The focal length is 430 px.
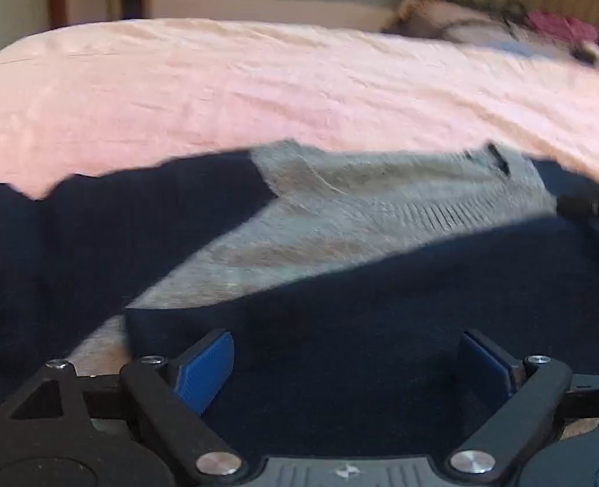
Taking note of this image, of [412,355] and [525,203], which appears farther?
[525,203]

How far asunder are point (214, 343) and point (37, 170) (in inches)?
8.20

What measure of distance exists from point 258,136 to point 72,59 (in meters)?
0.290

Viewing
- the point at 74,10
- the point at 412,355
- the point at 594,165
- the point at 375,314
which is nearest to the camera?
the point at 412,355

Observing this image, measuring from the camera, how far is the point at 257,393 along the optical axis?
0.456 feet

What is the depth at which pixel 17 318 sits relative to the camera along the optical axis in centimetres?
15.7

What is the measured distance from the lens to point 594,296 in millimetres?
186

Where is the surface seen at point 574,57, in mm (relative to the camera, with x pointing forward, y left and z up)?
(962, -753, 523)

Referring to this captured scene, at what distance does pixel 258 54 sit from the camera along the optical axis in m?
0.447

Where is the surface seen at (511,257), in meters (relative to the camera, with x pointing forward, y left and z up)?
(0.202, -0.106, -0.008)

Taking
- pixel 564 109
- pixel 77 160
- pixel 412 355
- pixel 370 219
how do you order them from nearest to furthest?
pixel 412 355, pixel 370 219, pixel 77 160, pixel 564 109

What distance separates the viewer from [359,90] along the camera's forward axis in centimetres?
39.0

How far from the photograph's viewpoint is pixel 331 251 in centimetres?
20.1

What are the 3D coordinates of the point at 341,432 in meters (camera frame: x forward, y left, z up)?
(0.132, -0.013, -0.061)

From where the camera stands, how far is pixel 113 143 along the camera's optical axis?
280mm

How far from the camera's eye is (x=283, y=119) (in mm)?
327

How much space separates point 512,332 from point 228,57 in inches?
15.63

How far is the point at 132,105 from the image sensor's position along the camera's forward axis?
0.327 metres

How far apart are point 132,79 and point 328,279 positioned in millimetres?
305

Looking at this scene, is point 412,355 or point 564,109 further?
point 564,109

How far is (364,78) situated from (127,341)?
0.354 meters

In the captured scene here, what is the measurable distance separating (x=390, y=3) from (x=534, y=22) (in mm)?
510

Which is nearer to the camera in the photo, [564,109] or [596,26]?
[564,109]
